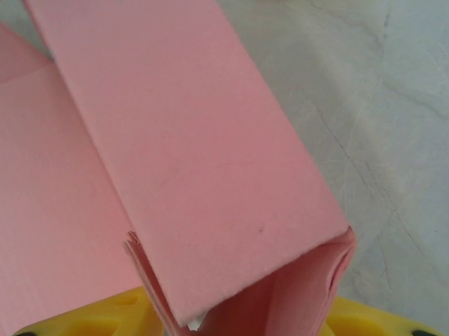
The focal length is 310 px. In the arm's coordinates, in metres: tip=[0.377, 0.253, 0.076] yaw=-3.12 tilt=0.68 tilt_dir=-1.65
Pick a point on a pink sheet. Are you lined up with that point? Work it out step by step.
Pink sheet: at (49, 220)
Where the gripper would land if lowered vertically: (212, 281)
Offset right in the picture: about -0.083 m
Offset up in the picture: about 0.031 m
Picture right, in the arm's axes = (cos(yaw), sin(yaw)) = (cos(-3.12), sin(-3.12)) = (-1.000, -0.022)
Picture up, in the arm's axes = (-sin(yaw), cos(yaw)) = (0.022, -1.000)
Move = offset right * picture right + offset up * picture up = -0.083 * (-1.000, -0.022) + 0.031 * (0.022, -1.000) = (0.084, -0.029) m
New position = tip + move = (0.377, 0.253) + (0.084, -0.029) = (0.461, 0.224) m
Distance to move = sqrt(0.084^2 + (-0.029)^2) = 0.089 m
Lined up (within 0.02 m)? 0.089 >= 0.02, so no
